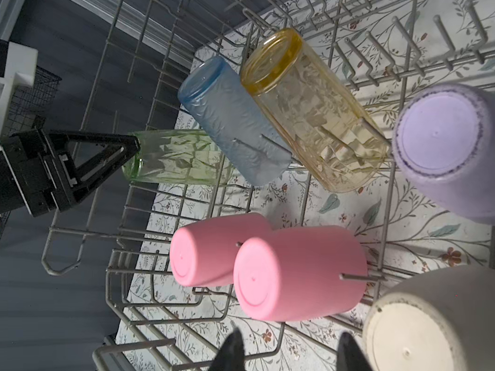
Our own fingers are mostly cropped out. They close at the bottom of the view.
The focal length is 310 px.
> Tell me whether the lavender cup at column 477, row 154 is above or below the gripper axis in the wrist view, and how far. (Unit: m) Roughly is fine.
0.03 meters up.
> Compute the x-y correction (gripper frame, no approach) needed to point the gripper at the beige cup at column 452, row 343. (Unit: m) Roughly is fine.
You'd move 0.07 meters right and 0.04 meters down.
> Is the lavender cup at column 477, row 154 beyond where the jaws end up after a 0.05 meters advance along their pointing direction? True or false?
True.
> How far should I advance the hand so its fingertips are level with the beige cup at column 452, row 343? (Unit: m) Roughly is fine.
It's 0.03 meters.
